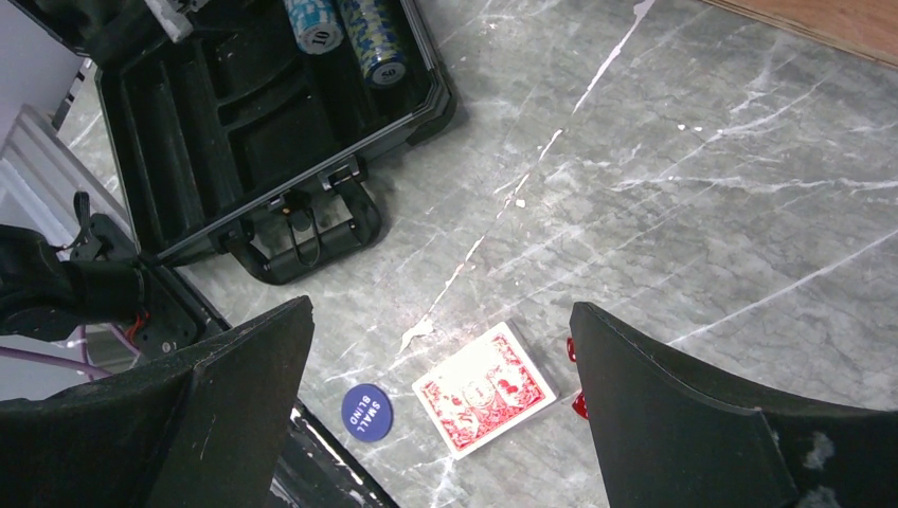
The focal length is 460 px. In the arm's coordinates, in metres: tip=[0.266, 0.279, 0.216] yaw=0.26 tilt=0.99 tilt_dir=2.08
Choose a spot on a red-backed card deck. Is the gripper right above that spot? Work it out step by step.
Red-backed card deck: at (484, 388)
Where the gripper would land: (549, 297)
Offset right in the picture ≈ -0.045 m
Offset up in the picture ≈ -0.067 m
Picture right, in the arm's axes = (cos(yaw), sin(yaw)) = (cos(0.26), sin(0.26)) = (0.966, 0.257)
Picture up, in the arm's axes = (-sin(yaw), cos(yaw)) = (-0.257, 0.966)
Move = offset right × picture right + offset up × picture up = -0.045 × (0.966, 0.257) + (-0.067) × (-0.257, 0.966) = (-0.026, -0.076) m
Target = tip + move = (0.266, 0.279) + (-0.026, -0.076) = (0.240, 0.203) m
Distance to move = √((-0.026)² + (-0.076)²) = 0.080 m
Lined up (within 0.02 m)? 0.080 ≥ 0.02, so no
